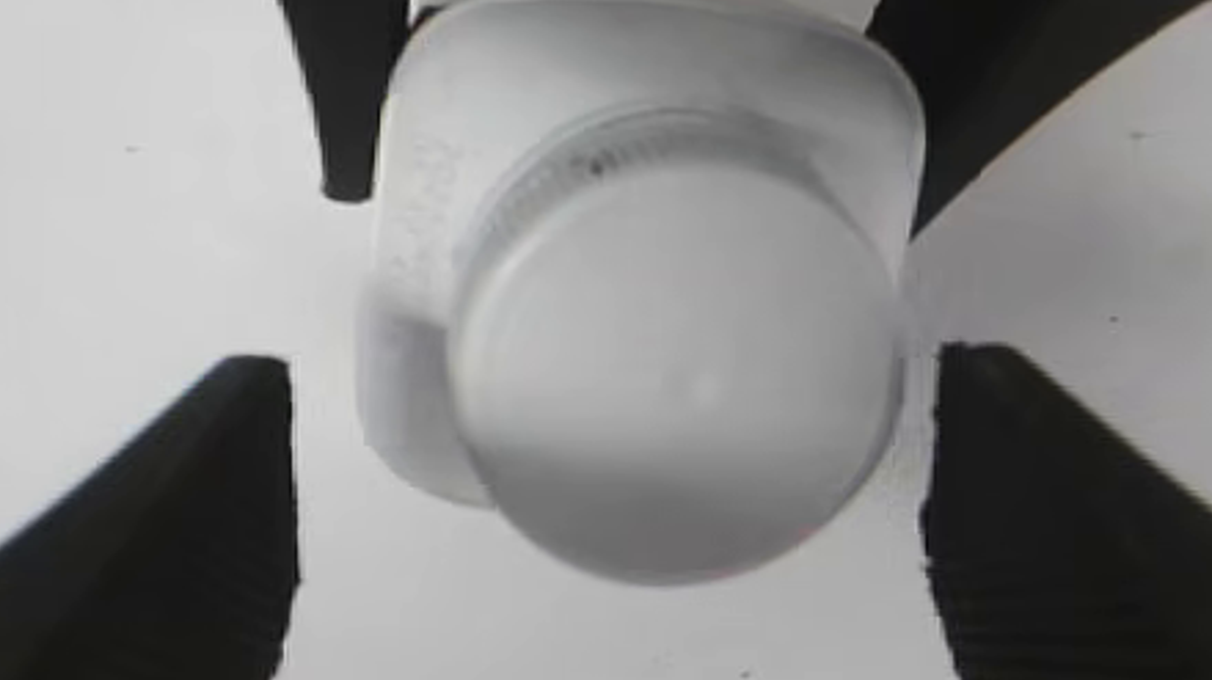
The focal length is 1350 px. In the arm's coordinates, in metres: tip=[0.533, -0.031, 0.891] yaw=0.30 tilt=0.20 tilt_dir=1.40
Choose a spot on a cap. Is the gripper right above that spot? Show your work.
Cap: at (670, 364)
Where the gripper would land: (621, 458)
Error right in the picture ≈ 0.004 m
Error up in the picture ≈ 0.009 m
Picture right, in the arm's axes = (cos(yaw), sin(yaw)) = (cos(0.30), sin(0.30)) = (0.955, 0.296)
Picture up, in the arm's axes = (-sin(yaw), cos(yaw)) = (-0.296, 0.955)
Move = error right * picture right + error up * picture up = 0.004 * (0.955, 0.296) + 0.009 * (-0.296, 0.955) = (0.001, 0.010) m
Goal = tip + move = (0.533, -0.031) + (0.001, 0.010) = (0.534, -0.021) m
Distance to move = sqrt(0.001^2 + 0.010^2) = 0.010 m
Lined up (within 0.02 m)? 0.010 < 0.02, so yes
